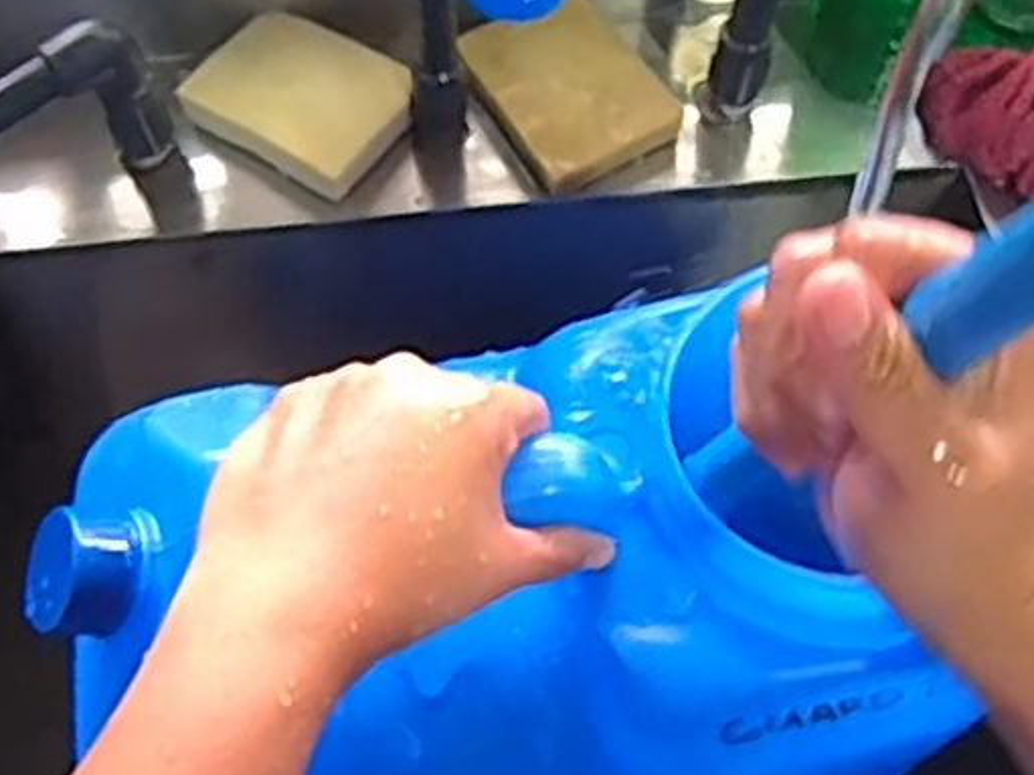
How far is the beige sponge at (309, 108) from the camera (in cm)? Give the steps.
Edge pixels: (216, 49), (392, 150)
True size ~ 10.2 cm
Size in the image = sqrt((392 - 216)**2 + (150 - 49)**2) = 203 px
Focal length ~ 1290 px
Distance from the camera = focal length * true size / size in the image = 1290 * 10.2 / 203 = 64.8 cm
